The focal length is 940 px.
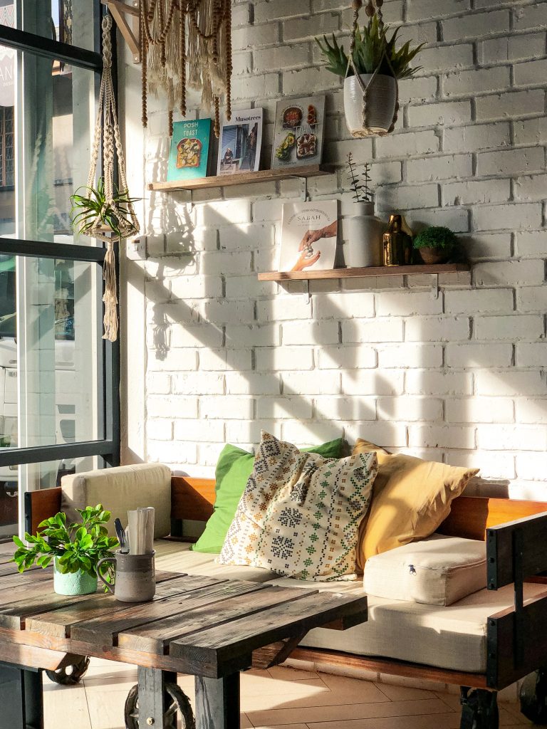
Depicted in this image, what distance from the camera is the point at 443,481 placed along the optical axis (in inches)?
130

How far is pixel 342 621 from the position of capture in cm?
240

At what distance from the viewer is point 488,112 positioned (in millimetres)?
3439

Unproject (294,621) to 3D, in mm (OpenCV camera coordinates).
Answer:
(49, 598, 2172)

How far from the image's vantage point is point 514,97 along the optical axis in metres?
3.39

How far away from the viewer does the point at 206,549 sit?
3.66 meters

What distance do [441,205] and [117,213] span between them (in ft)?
4.72

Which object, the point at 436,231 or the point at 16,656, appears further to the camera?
the point at 436,231

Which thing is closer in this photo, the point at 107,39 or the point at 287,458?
the point at 287,458

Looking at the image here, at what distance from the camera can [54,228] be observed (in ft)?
13.5

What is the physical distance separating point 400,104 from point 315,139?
0.37 metres

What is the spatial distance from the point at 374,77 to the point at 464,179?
55cm

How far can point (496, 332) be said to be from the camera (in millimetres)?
3441

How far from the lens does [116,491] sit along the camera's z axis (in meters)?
3.74

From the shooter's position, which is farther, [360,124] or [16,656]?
[360,124]

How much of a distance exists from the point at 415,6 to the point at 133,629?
261 centimetres

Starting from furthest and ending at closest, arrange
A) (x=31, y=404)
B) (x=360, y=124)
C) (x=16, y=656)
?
(x=31, y=404)
(x=360, y=124)
(x=16, y=656)

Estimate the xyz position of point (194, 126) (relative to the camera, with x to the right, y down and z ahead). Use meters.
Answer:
(-0.35, -1.05, 4.13)

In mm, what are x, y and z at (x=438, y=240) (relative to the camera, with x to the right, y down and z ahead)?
(596, -449, 3383)

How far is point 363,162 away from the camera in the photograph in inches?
146

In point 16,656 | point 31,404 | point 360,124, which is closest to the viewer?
point 16,656

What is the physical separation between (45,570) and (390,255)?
1692mm

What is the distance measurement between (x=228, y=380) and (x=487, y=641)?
1.86 m
